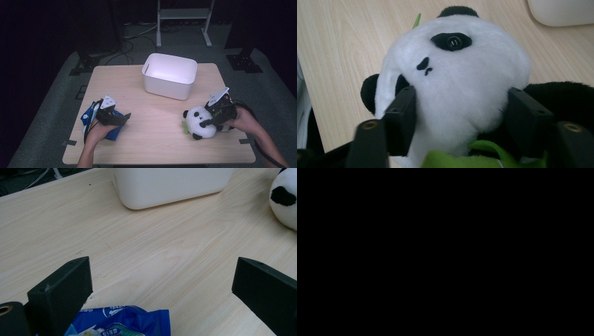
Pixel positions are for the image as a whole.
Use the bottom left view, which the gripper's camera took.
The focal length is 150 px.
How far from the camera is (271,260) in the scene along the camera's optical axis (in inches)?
9.35

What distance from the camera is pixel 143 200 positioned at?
28.5cm

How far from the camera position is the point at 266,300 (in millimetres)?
73

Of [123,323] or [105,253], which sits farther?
[105,253]

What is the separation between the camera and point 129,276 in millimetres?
220

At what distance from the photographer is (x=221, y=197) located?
0.339 meters

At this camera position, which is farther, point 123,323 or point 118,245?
point 118,245

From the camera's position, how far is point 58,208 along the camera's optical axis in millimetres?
314

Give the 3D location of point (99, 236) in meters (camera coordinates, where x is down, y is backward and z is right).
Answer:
(-0.028, -0.267, -0.086)

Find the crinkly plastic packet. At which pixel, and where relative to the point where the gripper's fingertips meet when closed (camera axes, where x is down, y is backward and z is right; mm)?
(123, 322), offset (54, -19, -32)

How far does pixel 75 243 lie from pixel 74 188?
179mm

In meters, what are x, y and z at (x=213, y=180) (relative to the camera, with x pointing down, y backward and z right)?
(-0.144, -0.306, 0.131)

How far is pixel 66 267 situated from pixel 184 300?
0.529 ft

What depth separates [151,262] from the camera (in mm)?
234

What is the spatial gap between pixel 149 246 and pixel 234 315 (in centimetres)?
15.2

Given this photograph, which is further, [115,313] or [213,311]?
[213,311]

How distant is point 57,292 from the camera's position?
0.063m

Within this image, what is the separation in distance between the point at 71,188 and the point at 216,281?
37.0cm
